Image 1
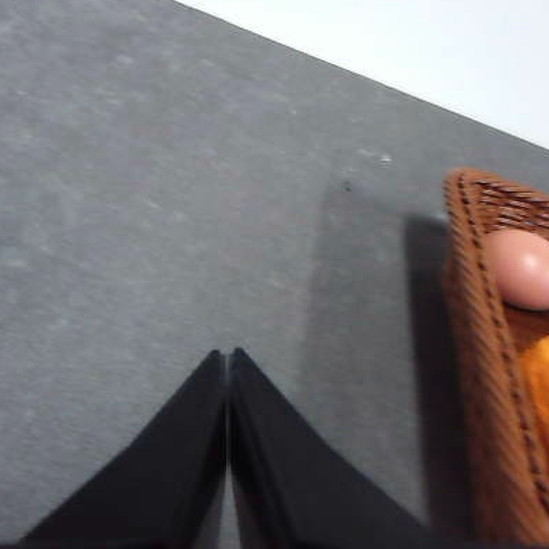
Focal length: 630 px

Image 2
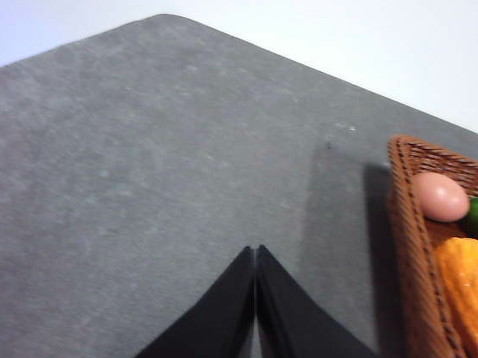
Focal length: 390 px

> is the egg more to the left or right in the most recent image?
right
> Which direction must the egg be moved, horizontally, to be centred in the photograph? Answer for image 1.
left
